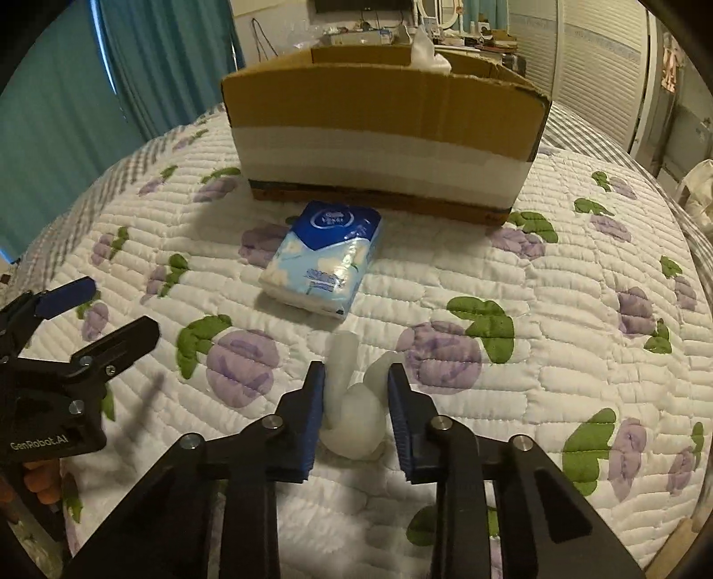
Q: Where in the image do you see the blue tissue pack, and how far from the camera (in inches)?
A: [323, 260], 5.8 in
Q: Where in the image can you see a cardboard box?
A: [383, 129]
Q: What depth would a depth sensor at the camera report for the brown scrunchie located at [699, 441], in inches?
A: I don't see any brown scrunchie in this image.
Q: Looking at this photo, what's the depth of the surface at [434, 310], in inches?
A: approximately 5.8 in
